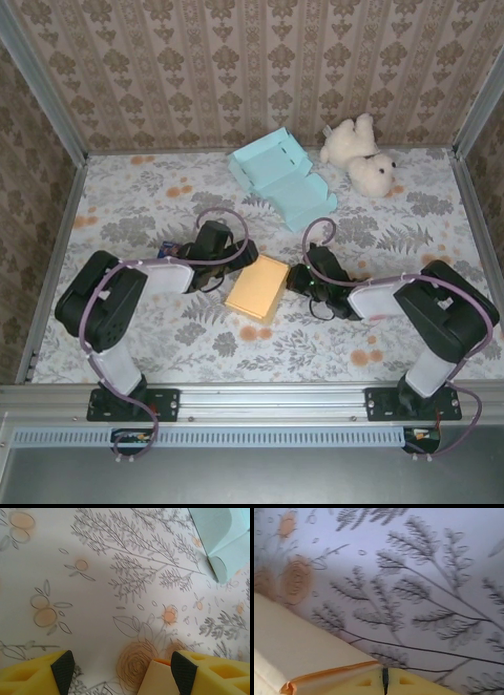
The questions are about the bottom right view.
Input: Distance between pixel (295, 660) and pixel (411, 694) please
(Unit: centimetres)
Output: 4.4
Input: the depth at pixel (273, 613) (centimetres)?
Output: 13.5
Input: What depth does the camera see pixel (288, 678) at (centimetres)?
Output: 7.9
